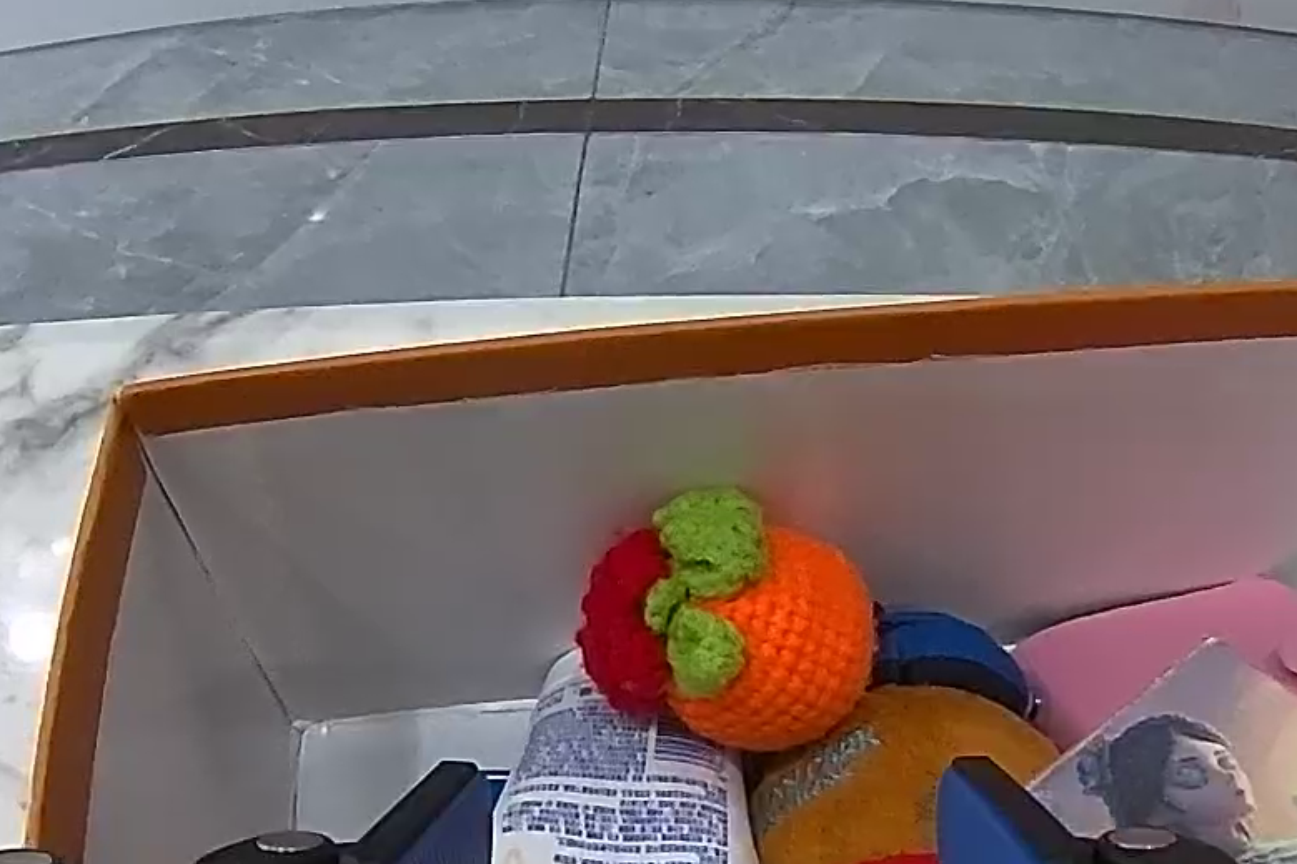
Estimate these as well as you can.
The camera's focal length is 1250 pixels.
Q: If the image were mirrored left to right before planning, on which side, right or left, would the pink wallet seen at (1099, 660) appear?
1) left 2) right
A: 1
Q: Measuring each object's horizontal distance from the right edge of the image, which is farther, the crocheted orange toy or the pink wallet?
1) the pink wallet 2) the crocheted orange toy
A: 2
